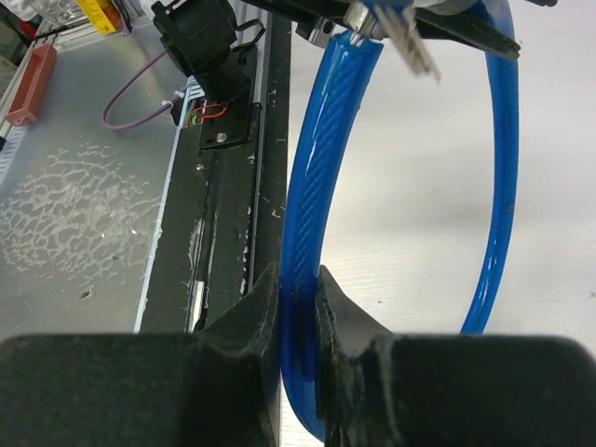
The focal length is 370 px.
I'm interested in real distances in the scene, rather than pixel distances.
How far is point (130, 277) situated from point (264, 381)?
417 mm

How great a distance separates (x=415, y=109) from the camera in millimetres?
427

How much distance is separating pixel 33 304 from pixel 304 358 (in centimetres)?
48.5

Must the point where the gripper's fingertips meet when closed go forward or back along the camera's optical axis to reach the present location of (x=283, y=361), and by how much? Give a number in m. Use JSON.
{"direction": "back", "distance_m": 0.031}

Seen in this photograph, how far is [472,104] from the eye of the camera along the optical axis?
0.406 metres

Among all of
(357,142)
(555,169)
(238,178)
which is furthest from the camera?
(238,178)

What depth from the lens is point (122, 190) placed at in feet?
1.667

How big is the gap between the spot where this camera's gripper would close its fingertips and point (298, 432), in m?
0.224

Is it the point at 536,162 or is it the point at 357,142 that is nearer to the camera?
the point at 536,162

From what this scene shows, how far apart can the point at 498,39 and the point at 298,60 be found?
0.449 m

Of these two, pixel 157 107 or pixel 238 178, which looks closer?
pixel 238 178

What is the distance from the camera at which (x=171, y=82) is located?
23.35 inches

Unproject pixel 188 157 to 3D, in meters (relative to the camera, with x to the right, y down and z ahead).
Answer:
(-0.154, -0.095, 0.497)

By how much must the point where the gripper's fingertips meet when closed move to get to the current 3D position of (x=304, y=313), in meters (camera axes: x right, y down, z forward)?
(0.002, 0.008, -0.034)

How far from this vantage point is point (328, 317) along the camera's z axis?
3.55 inches

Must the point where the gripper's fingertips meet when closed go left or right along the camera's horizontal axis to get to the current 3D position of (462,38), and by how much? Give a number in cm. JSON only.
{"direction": "right", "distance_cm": 5.8}

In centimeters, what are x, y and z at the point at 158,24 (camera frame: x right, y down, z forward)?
(-15.6, -22.3, 39.5)

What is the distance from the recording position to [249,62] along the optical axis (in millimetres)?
545

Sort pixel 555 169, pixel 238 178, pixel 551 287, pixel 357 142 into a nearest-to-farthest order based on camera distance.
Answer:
pixel 551 287 < pixel 555 169 < pixel 357 142 < pixel 238 178

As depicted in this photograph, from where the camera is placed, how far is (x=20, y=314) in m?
0.458

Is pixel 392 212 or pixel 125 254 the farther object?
pixel 125 254

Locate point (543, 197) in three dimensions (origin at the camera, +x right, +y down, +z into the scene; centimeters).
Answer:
(22.6, -2.8, 33.7)

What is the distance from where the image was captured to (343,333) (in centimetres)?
7.8

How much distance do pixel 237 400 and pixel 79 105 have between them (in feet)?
2.436

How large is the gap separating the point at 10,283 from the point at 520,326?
23.80 inches

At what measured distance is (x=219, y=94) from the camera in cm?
49.9

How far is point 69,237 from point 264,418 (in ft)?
1.737
